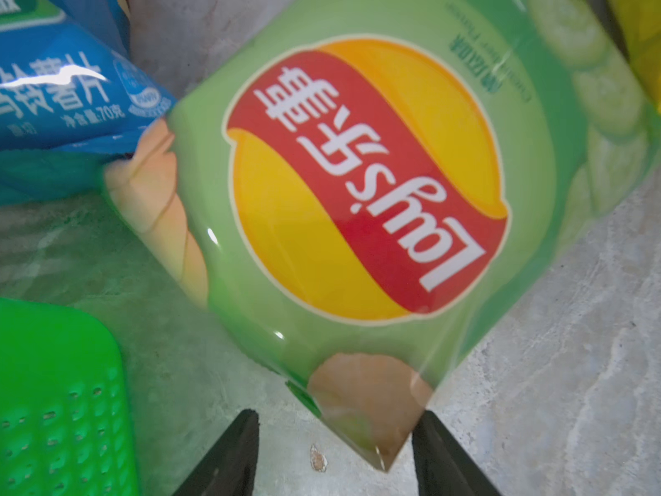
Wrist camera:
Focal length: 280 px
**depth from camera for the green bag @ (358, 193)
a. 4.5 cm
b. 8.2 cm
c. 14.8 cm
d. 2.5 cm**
b

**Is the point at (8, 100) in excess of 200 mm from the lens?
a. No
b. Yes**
a

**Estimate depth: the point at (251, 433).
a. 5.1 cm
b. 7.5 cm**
b

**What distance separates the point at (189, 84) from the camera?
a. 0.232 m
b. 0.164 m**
b

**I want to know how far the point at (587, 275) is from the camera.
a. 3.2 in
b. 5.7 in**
b

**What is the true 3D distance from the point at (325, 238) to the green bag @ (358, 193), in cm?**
1.6 cm.

